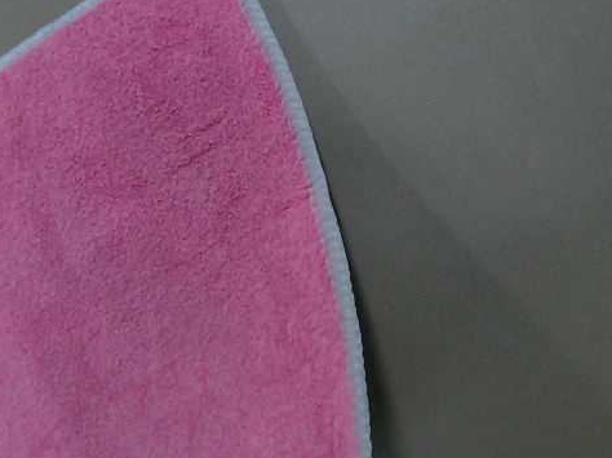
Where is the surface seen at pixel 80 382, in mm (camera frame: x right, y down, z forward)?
(-90, 62, 240)

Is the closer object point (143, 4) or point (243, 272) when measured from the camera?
point (243, 272)

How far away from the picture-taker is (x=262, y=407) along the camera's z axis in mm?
212

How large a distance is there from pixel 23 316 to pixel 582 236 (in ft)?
0.720

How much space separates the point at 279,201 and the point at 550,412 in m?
0.117

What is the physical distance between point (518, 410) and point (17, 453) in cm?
20.0

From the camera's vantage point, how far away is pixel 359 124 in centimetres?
22.3

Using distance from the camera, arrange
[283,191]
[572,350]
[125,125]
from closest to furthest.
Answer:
[572,350] → [283,191] → [125,125]

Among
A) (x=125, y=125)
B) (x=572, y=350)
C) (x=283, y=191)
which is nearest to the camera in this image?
(x=572, y=350)

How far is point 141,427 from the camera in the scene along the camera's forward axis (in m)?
0.229

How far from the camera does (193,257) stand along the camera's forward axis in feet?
0.746

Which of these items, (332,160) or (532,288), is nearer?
(532,288)

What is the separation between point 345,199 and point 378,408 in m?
0.077

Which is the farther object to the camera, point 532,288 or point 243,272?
point 243,272

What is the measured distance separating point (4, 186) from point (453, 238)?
19.1 cm

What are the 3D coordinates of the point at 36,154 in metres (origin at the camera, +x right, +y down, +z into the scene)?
(-0.115, -0.032, 0.255)

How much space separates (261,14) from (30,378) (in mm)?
175

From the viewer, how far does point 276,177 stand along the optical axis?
0.723ft

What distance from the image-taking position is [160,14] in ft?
0.794

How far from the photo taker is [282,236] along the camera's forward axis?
218mm

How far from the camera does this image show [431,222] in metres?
0.212

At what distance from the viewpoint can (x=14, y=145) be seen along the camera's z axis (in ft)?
0.852

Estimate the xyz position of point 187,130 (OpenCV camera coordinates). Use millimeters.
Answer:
(-46, -38, 232)
